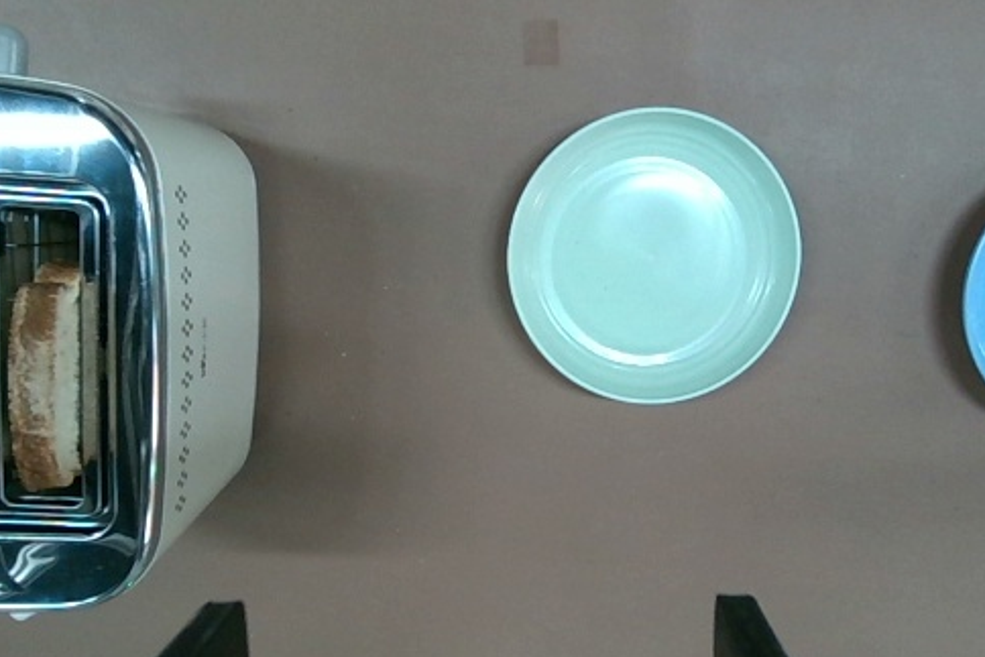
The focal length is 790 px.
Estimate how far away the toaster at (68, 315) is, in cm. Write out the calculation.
Physical size ~ 24.2 cm
Edge pixels: (68, 86), (68, 607)
Size in the image = 607 - 86 = 521 px
Distance = focal length * physical size / size in the image = 790 * 24.2 / 521 = 36.7 cm
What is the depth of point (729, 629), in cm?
13.7
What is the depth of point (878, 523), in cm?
59.2
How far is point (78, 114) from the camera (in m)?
0.34
